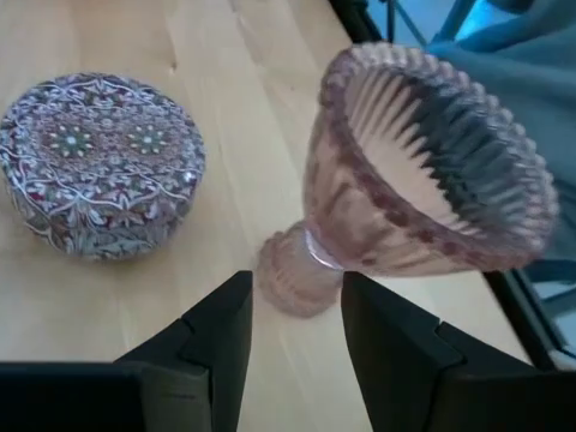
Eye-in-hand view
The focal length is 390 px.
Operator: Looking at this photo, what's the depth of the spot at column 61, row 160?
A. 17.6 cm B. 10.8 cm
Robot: B.
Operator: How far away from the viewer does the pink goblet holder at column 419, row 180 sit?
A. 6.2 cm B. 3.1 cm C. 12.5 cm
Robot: C.
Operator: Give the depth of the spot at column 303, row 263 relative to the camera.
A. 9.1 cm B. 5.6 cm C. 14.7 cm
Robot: C.
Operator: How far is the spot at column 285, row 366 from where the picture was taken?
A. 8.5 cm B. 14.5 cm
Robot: B.
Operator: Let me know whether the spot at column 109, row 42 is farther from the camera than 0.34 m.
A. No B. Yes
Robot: A.
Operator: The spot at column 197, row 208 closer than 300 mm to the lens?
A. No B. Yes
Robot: B.
